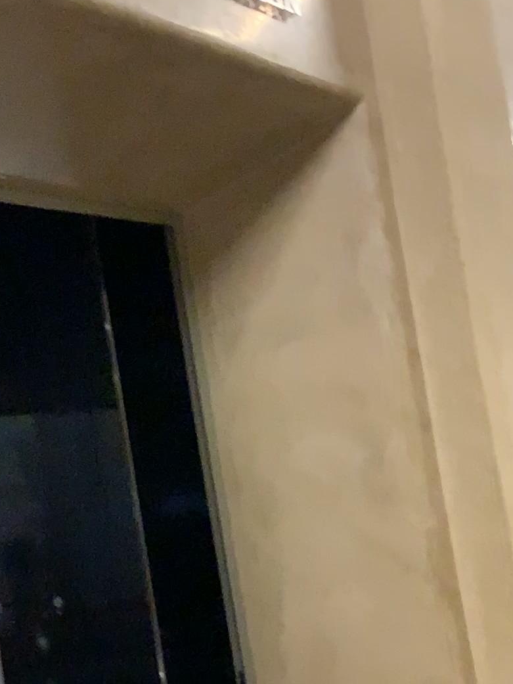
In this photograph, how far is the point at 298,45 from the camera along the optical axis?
289 centimetres

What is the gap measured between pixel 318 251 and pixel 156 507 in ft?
3.18

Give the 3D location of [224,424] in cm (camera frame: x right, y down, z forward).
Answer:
(-10, 25, 322)

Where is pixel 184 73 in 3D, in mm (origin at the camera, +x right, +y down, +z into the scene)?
(-173, -640, 2577)

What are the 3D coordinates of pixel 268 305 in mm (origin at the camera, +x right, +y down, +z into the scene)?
(37, -108, 3195)

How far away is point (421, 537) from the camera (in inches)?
117

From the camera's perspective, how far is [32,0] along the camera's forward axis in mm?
2124

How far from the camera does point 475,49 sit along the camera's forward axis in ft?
10.9

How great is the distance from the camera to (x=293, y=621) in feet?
10.2

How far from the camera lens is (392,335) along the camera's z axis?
3065 millimetres

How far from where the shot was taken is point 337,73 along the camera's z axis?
3026mm

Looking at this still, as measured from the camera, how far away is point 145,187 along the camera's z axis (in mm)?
3032

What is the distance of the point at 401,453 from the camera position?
3.03m
